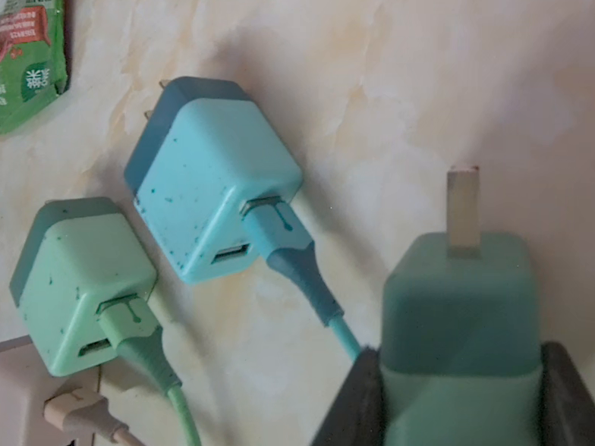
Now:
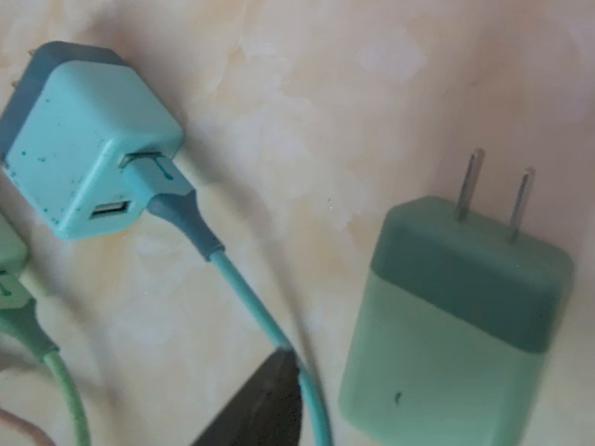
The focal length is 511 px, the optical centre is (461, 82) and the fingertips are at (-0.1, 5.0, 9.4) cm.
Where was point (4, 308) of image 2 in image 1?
[134, 336]
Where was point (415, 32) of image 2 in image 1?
[563, 86]
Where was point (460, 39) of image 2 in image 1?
out of view
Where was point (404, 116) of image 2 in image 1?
[548, 184]
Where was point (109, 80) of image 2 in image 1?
[232, 119]
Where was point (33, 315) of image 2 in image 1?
[159, 343]
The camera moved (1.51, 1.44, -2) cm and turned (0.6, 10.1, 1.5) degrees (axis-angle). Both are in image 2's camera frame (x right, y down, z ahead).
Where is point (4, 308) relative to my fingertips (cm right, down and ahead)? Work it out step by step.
Match in image 1: (134, 336)
Lens distortion: small
Without the rotation = (134, 336) rotated by (-0.6, -10.1, -1.5) degrees = (-5, 391)
Shift in y = 391 − 308 = 83 px
Pixels from centre = 391 − 82 = 309 px
Depth = (focal length × move down − pixels from centre × move ahead) ÷ shift = (511 × 1.44 − 309 × (-2)) ÷ 83 = (735.84 − (-618)) ÷ 83 = 1353.84 ÷ 83 = 16.3 cm
Right of the camera ≈ -14.6 cm
Down from the camera ≈ 6.8 cm
Offset = (right, down, depth) − fingertips = (-14.6, 6.8, 16.3) − (-0.1, 5.0, 9.4) = (-14.5, 1.8, 6.9) cm
Is that point where the fingertips would close? no
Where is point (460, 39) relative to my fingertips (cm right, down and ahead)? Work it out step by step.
Match in image 1: out of view, so can't triangulate
Estimated depth ≈ 13.7 cm
Right of the camera = (x − centre x) × depth ÷ focal length = (460 − 461) × 13.7 ÷ 511 = 0.0 cm
Down from the camera = (y − centre y) × depth ÷ focal length = (39 − 82) × 13.7 ÷ 511 = -1.2 cm
Offset = (right, down, depth) − fingertips = (0.0, -1.2, 13.7) − (-0.1, 5.0, 9.4) = (0.1, -6.2, 4.3) cm
Is that point where the fingertips would close? no
